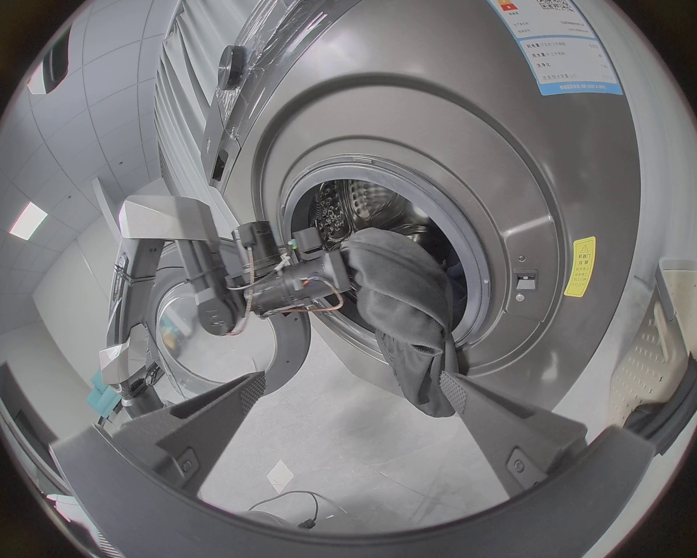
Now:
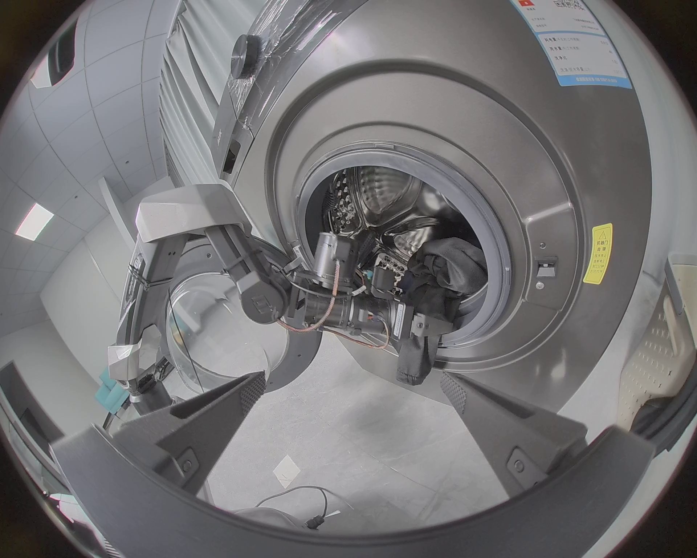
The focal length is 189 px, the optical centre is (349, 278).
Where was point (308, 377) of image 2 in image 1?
[298, 382]
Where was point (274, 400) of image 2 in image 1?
[265, 405]
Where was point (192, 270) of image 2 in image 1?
[181, 277]
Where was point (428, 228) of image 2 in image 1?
[417, 235]
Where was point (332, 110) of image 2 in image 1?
[314, 123]
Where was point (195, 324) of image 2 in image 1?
[187, 328]
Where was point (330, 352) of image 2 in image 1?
[320, 357]
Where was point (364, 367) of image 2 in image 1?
[353, 373]
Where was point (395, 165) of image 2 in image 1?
[373, 180]
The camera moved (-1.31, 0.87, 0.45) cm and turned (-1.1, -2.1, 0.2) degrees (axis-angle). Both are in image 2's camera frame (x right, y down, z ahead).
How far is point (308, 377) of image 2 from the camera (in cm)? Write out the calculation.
Same point in image 1: (298, 382)
Lens distortion: too large to triangulate
Estimated depth ≈ 78.0 cm
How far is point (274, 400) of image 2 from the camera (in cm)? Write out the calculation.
Same point in image 1: (265, 405)
Lens distortion: too large to triangulate
Estimated depth ≈ 74.4 cm
